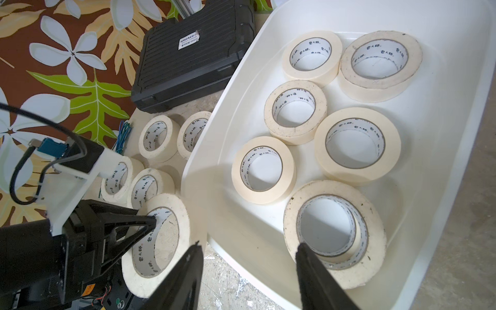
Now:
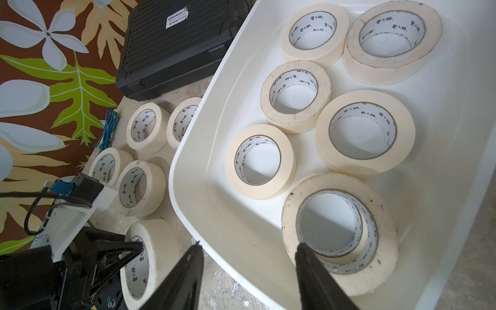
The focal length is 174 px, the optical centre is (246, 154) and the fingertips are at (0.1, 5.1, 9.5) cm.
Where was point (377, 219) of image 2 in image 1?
[367, 221]
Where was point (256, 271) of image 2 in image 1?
[260, 269]
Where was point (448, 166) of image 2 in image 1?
[428, 174]
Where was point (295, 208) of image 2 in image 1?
[295, 211]
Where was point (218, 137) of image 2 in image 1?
[225, 146]
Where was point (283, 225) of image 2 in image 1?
[285, 227]
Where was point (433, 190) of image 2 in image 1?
[416, 196]
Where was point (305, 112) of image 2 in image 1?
[304, 126]
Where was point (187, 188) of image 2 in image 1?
[197, 193]
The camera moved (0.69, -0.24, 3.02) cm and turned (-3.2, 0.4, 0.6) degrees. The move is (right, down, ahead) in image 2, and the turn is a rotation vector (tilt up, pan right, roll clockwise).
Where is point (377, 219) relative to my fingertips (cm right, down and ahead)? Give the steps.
Match in image 1: (367, 221)
Lens distortion: small
Without the rotation = (367, 221) rotated by (3.2, -0.4, -0.6) degrees = (364, 209)
Parallax in x = 364 - 377 = -13 px
Pixels from centre = 364 - 246 = 118 px
Depth = (focal length × move right - pixels from centre × move ahead) / parallax = (174 × 0.69 - 118 × 3.02) / (-13) = (120.06 - 356.36) / (-13) = -236.3 / (-13) = 18.2 cm
Right of the camera ≈ 13.7 cm
Down from the camera ≈ 6.4 cm
From the fingertips = (right, down, depth) - fingertips = (13.7, 6.4, 18.2) - (0.1, 5.1, 9.5) = (13.6, 1.3, 8.7) cm
Between the fingers? no
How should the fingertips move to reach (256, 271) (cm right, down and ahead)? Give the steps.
Match in image 1: (260, 269)
Lens distortion: small
Without the rotation = (260, 269) rotated by (3.2, -0.4, -0.6) degrees = (259, 255)
Parallax in y = 255 - 271 = -16 px
Pixels from centre = 255 - 154 = 101 px
Depth = (focal length × move down - pixels from centre × move ahead) / parallax = (174 × (-0.24) - 101 × 3.02) / (-16) = (-41.76 - 305.02) / (-16) = -346.78 / (-16) = 21.7 cm
Right of the camera ≈ 1.2 cm
Down from the camera ≈ 13.6 cm
From the fingertips = (right, down, depth) - fingertips = (1.2, 13.6, 21.7) - (0.1, 5.1, 9.5) = (1.1, 8.5, 12.2) cm
Between the fingers? no
